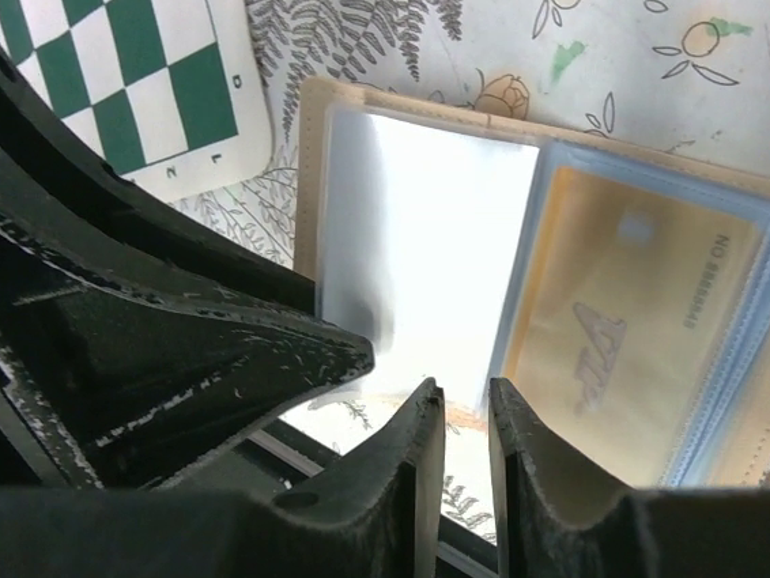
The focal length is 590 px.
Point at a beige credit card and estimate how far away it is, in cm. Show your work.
Position in the image: (642, 259)
Edge pixels: (520, 296), (712, 360)
Size in the image = √((712 - 520)² + (360 - 296)²) = 202 px
Physical size ≈ 5.6 cm
Distance from the camera = focal length · physical size / size in the image = 590 · 5.6 / 202 = 16.4 cm
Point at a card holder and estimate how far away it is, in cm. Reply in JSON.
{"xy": [758, 401], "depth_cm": 15.5}
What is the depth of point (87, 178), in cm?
13.9
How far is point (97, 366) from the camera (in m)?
0.139
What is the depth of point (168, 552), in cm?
3.2
